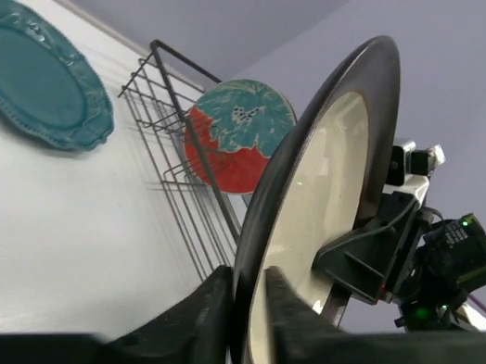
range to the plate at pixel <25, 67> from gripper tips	44.2 cm.
